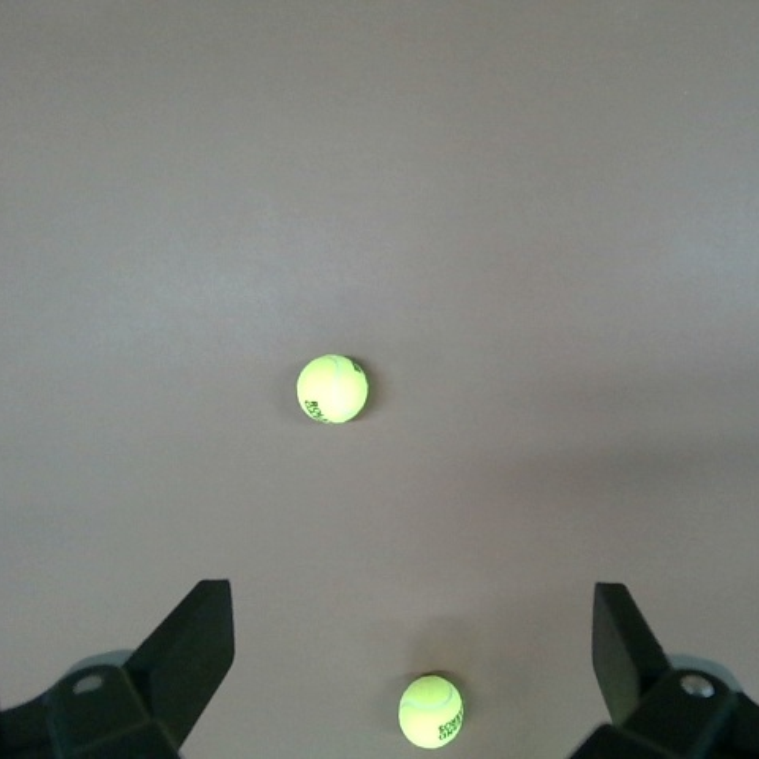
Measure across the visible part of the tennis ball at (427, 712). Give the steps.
True size ≈ 6.6 cm
Edges: (399, 712), (462, 712)
Size in pixels = 462 − 399 = 63 px
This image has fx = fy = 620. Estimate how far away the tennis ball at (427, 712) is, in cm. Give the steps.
Distance from the camera = focal length × true size ÷ size in pixels = 620 × 6.6 ÷ 63 = 65.0 cm
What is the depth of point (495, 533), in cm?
66.0
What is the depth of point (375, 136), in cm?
61.7
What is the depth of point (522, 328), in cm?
63.8
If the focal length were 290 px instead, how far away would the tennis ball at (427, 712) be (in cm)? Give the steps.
Distance from the camera = focal length × true size ÷ size in pixels = 290 × 6.6 ÷ 63 = 30.4 cm
